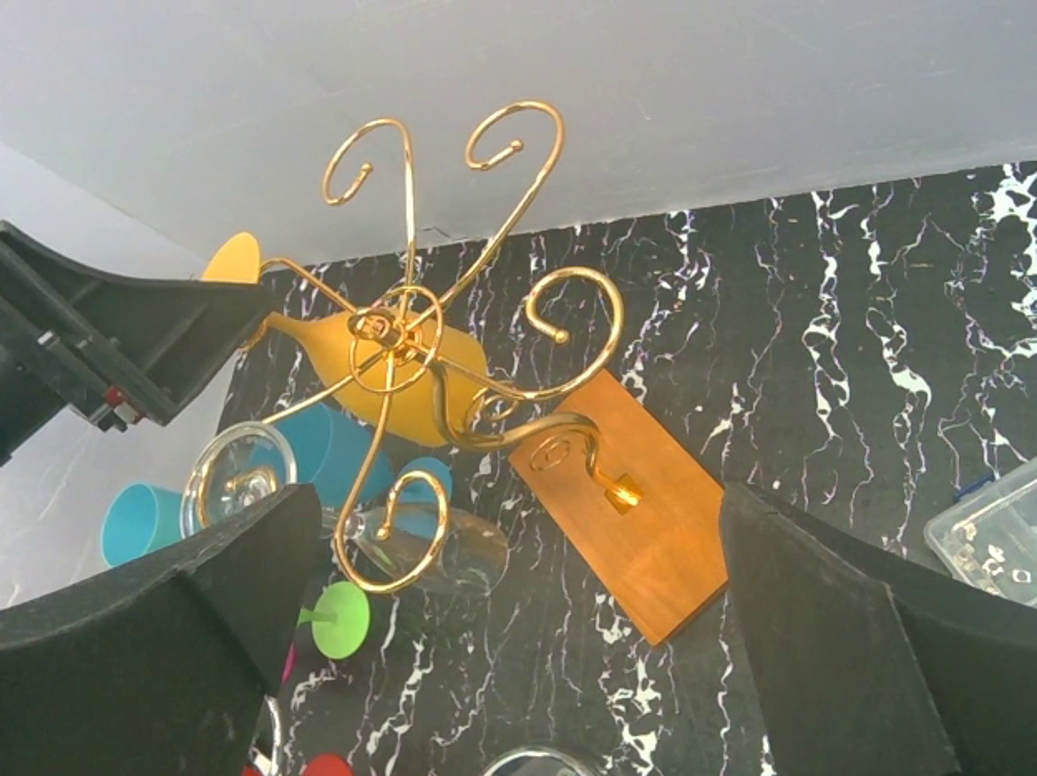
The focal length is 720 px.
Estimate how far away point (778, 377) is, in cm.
57.6
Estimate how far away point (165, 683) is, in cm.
8.7
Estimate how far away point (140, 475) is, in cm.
89.5
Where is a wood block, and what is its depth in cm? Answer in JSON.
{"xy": [651, 548], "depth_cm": 56.1}
